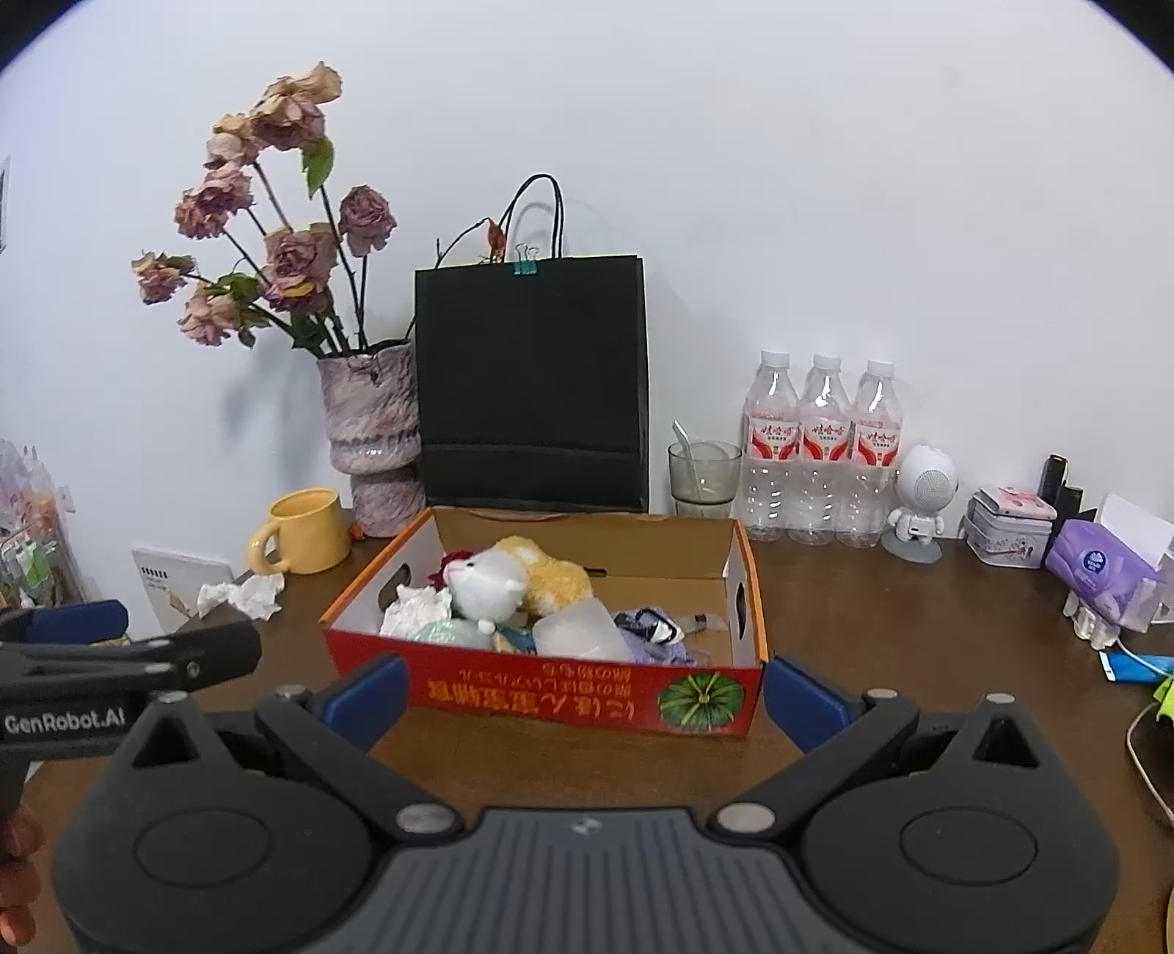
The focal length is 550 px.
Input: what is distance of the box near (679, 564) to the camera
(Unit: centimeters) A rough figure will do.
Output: 55
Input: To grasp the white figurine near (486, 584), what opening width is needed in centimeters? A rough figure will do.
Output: 6
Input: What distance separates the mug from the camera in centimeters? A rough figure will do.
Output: 57
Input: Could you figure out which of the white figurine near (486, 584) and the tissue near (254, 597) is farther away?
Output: tissue
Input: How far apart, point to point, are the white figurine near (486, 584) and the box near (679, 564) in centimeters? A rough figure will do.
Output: 22
